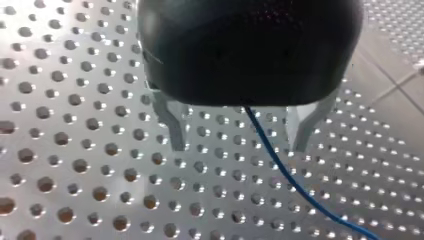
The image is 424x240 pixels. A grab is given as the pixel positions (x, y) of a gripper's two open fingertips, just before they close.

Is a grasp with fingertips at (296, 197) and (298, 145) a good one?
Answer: No

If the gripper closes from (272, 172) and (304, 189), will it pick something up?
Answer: No

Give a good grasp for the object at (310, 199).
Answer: [[272, 194], [302, 168]]

